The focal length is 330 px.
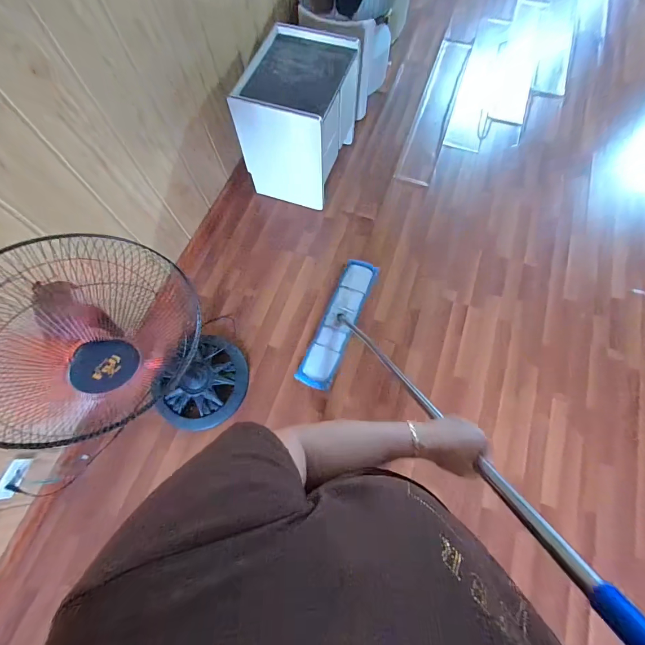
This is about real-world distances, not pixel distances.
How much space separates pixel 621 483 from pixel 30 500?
2.077 metres

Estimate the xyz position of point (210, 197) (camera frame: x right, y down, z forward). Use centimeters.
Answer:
(-51.5, -57.7, 151.7)

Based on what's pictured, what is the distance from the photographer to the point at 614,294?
4.800ft

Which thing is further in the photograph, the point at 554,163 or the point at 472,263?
the point at 554,163

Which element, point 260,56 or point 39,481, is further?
point 260,56

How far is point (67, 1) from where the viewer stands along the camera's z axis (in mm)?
765

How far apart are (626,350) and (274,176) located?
1715 mm

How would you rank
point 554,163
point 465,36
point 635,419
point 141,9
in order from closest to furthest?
point 141,9
point 635,419
point 554,163
point 465,36

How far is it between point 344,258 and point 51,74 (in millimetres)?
1115

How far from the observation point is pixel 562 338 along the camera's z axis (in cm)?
139.6

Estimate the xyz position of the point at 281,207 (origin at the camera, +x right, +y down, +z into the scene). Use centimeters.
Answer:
(-20.9, -58.7, 168.8)

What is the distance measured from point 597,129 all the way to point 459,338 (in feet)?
4.463

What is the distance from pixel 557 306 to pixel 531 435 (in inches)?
22.42

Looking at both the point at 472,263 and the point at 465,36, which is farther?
the point at 465,36

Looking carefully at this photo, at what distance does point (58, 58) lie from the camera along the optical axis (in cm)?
78.6

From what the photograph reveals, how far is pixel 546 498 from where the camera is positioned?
3.963ft

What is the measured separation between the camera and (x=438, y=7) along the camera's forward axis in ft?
6.567

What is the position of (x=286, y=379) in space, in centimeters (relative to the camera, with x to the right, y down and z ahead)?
(-15.2, 23.6, 137.7)

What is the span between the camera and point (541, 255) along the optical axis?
1.500 m

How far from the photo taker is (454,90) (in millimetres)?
1908

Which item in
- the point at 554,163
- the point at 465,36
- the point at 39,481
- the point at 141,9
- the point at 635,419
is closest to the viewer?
the point at 141,9

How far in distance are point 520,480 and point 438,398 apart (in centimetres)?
40.2

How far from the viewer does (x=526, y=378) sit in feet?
4.410
